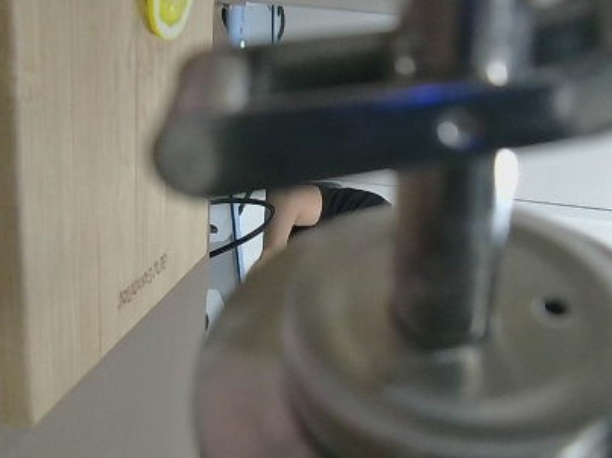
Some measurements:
Q: Estimate how far from the lens point (x=433, y=436) is. Measure in millimetres. Answer in JSON.
A: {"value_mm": 89}
Q: Would you say point (x=495, y=6) lies more than 150 millimetres from where the camera is? Answer in JSON.
A: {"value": false}
Q: What's the distance between point (x=228, y=448) and point (x=479, y=190)? Measure in millimetres. Answer in JSON.
A: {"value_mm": 50}
Q: I'd like to know the distance between point (x=310, y=70) and point (x=495, y=6). Measure in millimetres. Answer in JSON.
A: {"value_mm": 29}
Q: Depth to point (x=318, y=273), please. Measure in millimetres. Answer in JSON.
A: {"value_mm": 117}
Q: Is it more than 35 millimetres from the camera to point (x=430, y=94)? Answer in JSON.
A: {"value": true}
